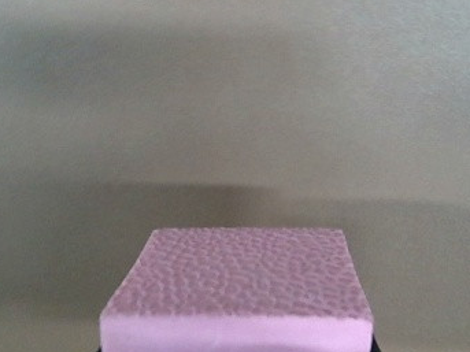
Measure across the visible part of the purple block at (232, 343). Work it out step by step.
Actual span ~ 5.7 cm
Edges: (102, 343), (370, 343)
Span in the image = 370 - 102 = 268 px
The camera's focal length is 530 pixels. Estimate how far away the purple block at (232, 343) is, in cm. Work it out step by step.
Depth = focal length * actual span / span in the image = 530 * 5.7 / 268 = 11.3 cm
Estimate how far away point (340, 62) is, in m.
0.222
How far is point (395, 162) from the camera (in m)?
0.230
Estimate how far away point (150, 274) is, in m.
0.131
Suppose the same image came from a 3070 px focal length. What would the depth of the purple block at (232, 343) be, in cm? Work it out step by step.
Depth = focal length * actual span / span in the image = 3070 * 5.7 / 268 = 65.3 cm
